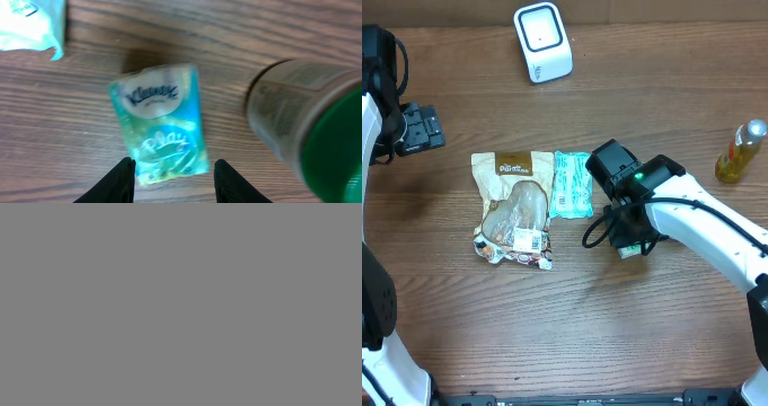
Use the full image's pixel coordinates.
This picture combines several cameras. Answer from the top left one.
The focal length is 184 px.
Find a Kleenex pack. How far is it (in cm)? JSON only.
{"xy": [161, 127], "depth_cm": 10.4}
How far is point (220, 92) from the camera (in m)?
0.14
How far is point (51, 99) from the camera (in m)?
0.12
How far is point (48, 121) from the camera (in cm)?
12.9
